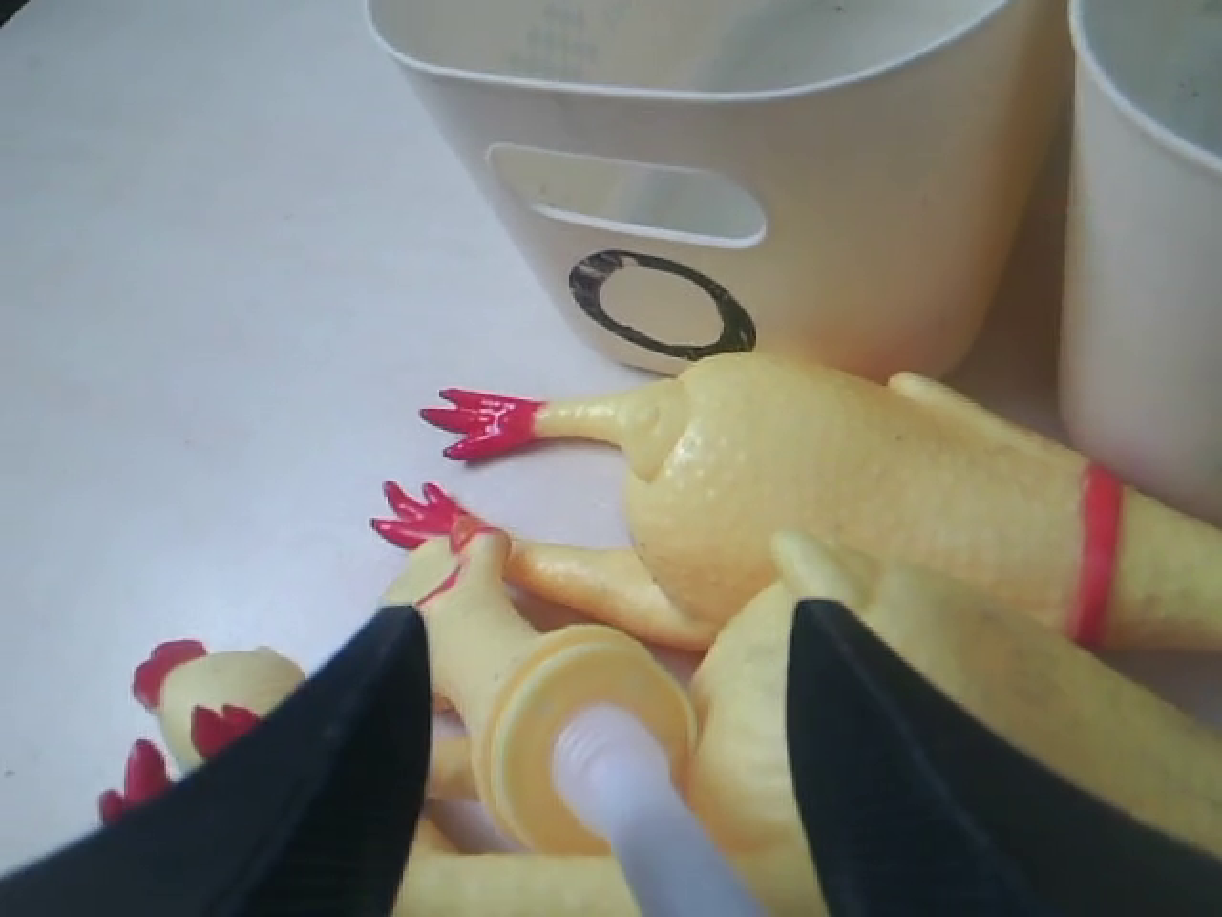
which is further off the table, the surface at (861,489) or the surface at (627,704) It's the surface at (627,704).
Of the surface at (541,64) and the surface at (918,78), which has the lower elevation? It's the surface at (541,64).
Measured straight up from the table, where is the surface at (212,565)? Its height is 0.0 centimeters.
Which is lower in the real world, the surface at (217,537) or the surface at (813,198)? It's the surface at (217,537).
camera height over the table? It's 27.0 centimeters up.
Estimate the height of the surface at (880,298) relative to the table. Its height is 6.5 centimeters.
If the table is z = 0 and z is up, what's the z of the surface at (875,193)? Its height is 10.8 centimeters.
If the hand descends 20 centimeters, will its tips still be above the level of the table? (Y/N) N
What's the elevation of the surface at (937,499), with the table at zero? It's 5.8 centimeters up.
